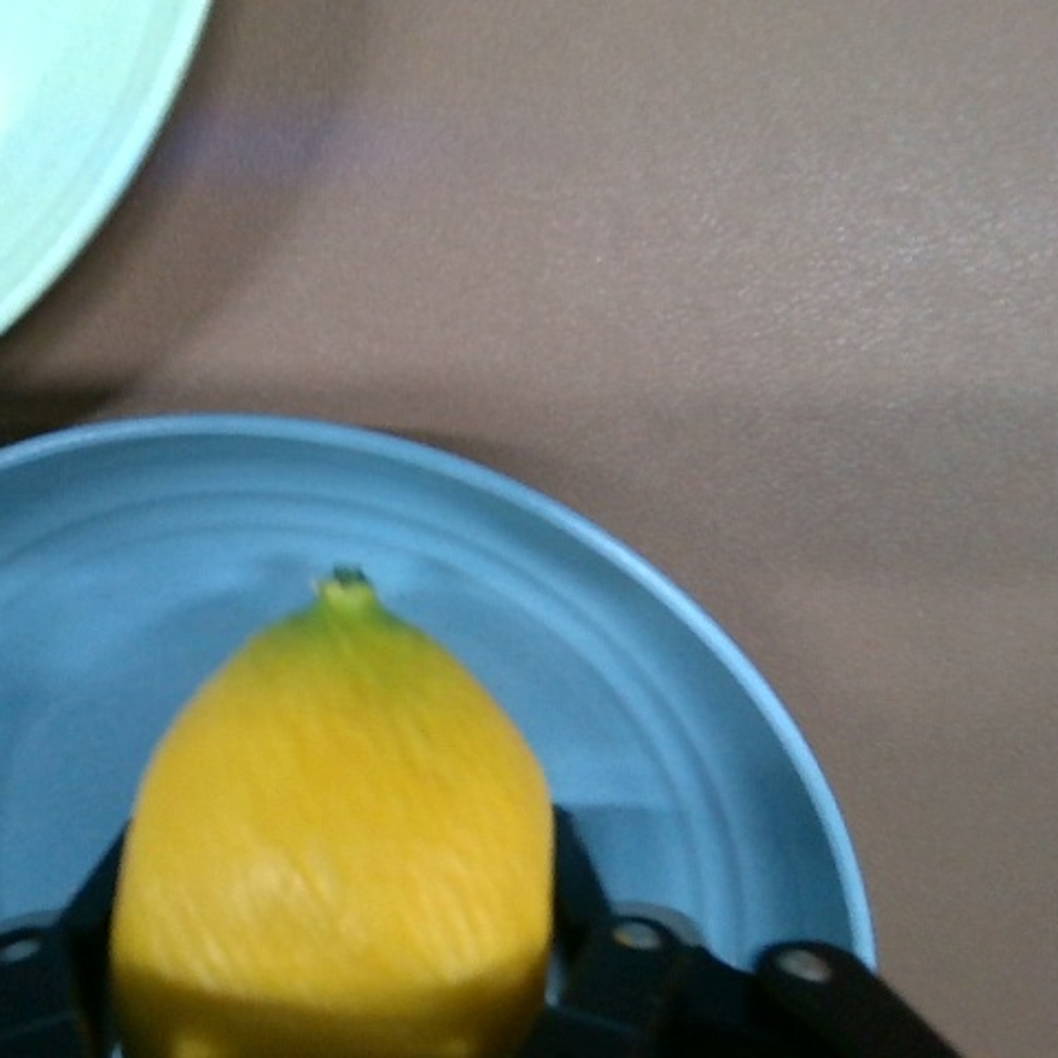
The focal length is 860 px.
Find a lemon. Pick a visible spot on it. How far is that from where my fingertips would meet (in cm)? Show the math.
Where the fingertips would meet: at (352, 843), depth ≈ 16.4 cm
Lemon: at (331, 893), depth ≈ 9.4 cm
Ahead = object depth - fingertip depth = 9.4 - 16.4 = -7.0 cm
Right of the fingertips ≈ 0.2 cm
Down from the fingertips ≈ -2.0 cm
Total distance = sqrt(ahead^2 + right^2 + down^2) = sqrt((-7.0)^2 + 0.2^2 + (-2.0)^2) = 7.3 cm
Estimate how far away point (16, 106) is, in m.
0.136
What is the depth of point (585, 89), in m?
0.133
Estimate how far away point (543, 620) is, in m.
0.147
